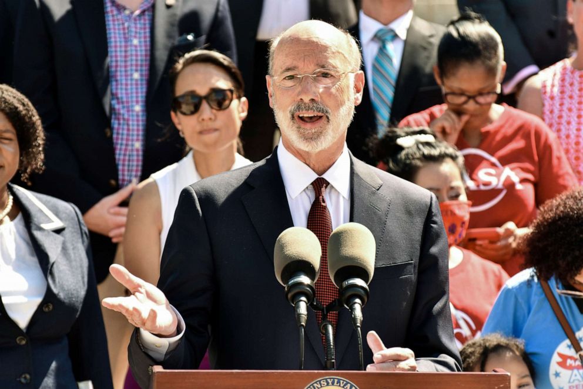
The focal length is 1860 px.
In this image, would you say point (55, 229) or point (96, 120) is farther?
point (96, 120)

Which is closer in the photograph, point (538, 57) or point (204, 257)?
point (204, 257)

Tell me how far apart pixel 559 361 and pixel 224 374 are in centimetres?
359

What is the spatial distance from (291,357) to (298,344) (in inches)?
1.8

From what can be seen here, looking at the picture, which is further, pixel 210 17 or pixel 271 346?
pixel 210 17

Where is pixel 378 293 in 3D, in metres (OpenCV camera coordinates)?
(0.27, 0.31, 5.76)

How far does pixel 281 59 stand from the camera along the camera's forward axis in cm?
623

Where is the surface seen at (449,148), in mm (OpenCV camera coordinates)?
(827, -243, 9758)

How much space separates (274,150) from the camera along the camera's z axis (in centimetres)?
643

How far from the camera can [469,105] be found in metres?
10.4

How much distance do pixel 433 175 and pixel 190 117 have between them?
4.36ft

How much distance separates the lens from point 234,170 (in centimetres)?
634

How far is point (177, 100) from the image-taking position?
9.87 m

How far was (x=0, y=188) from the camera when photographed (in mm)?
8281

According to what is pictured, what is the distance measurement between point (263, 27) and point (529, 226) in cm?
301

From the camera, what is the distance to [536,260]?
8.37 m

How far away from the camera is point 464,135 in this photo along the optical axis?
34.8 ft

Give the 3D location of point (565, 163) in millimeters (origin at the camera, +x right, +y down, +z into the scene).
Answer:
(1520, -173, 10344)

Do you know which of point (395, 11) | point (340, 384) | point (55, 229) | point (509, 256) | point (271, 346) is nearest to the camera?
point (340, 384)

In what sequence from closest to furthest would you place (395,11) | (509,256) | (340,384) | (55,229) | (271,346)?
(340,384) → (271,346) → (55,229) → (509,256) → (395,11)

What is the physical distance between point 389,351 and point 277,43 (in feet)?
6.01

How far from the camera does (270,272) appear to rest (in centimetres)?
579

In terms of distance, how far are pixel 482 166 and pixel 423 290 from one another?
4.39 metres
